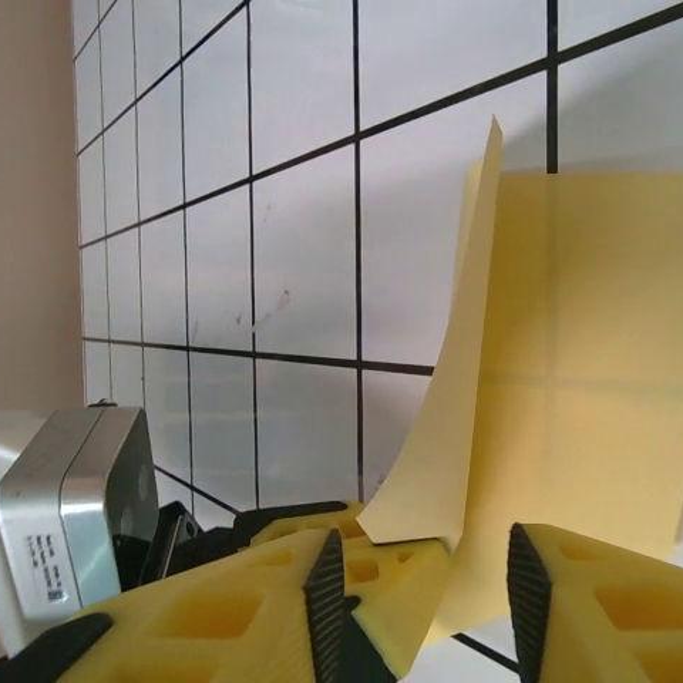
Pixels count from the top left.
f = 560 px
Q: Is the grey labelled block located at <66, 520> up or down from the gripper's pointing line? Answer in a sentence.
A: To aim directly at the grey labelled block located at <66, 520>, the end effector must shift, in its own frame, down.
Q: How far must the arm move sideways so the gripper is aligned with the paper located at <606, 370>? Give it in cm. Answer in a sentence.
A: The TCP must translate sideways to align with the paper located at <606, 370>, by 5.4 cm right.
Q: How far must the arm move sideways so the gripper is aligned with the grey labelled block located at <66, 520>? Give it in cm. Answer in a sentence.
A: The TCP must translate sideways to align with the grey labelled block located at <66, 520>, by 8.7 cm left.
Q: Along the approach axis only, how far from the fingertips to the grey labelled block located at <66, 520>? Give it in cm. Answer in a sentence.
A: Measured along the approach axis, the fingertips are short of the grey labelled block located at <66, 520> by 3.4 cm.
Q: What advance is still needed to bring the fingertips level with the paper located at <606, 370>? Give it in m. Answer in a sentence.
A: The remaining forward travel before the fingers are even with the paper located at <606, 370> is 0.076 m.
